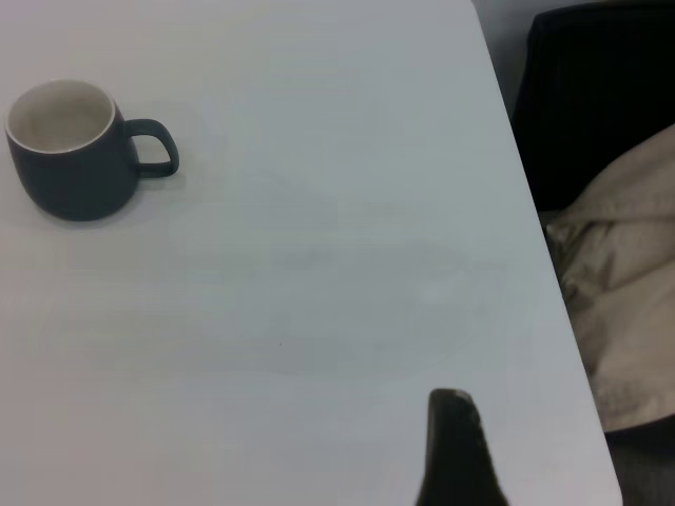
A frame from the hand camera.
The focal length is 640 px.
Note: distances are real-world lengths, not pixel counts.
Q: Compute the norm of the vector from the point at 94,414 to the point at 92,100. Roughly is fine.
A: They're about 0.24 m apart.
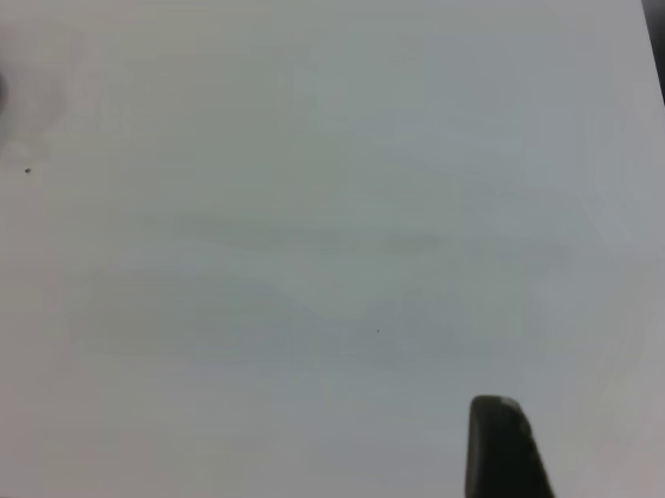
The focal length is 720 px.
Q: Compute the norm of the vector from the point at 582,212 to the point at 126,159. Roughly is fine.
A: They're about 0.36 m apart.
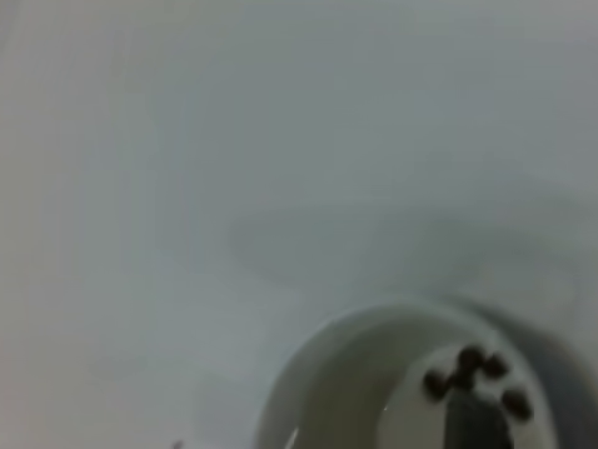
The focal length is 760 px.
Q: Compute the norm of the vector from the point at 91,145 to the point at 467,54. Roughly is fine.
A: They're about 0.19 m apart.
